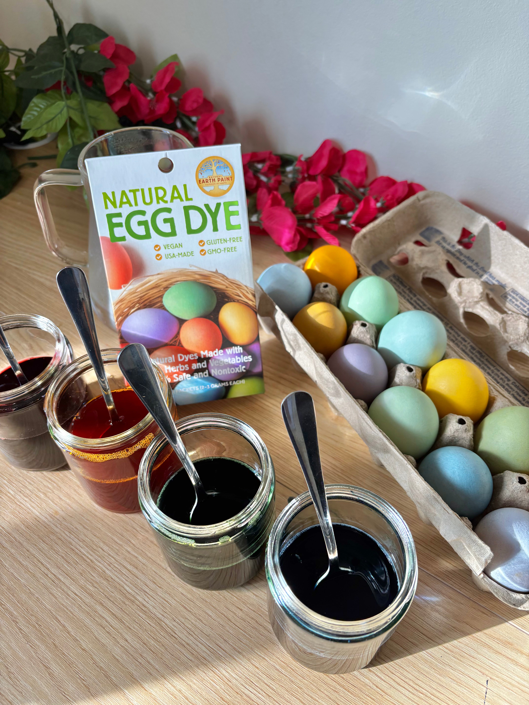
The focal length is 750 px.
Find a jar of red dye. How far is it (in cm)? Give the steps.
Pixel: (96, 433)
Edge pixels: (84, 356), (122, 511)
Apparent size = sqrt((122 - 84)**2 + (511 - 356)**2) = 160 px
Real size ~ 9.1 cm
Depth = focal length * real size / apparent size = 750 * 9.1 / 160 = 42.7 cm
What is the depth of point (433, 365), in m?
0.478
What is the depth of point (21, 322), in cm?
47.3
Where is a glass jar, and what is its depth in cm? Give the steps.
Pixel: (326, 631)
Edge pixels: (318, 670), (360, 488)
Apparent size = sqrt((360 - 318)**2 + (670 - 488)**2) = 187 px
Real size ~ 9.2 cm
Depth = focal length * real size / apparent size = 750 * 9.2 / 187 = 36.9 cm
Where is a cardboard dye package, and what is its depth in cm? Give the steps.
Pixel: (182, 265)
Edge pixels: (150, 153), (218, 398)
Apparent size = sqrt((218 - 150)**2 + (398 - 153)**2) = 254 px
Real size ~ 15.1 cm
Depth = focal length * real size / apparent size = 750 * 15.1 / 254 = 44.6 cm
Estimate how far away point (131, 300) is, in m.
0.450
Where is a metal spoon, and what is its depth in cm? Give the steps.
Pixel: (314, 483)
Edge pixels: (289, 394), (380, 603)
Apparent size = sqrt((380 - 289)**2 + (603 - 394)**2) = 228 px
Real size ~ 10.9 cm
Depth = focal length * real size / apparent size = 750 * 10.9 / 228 = 35.9 cm
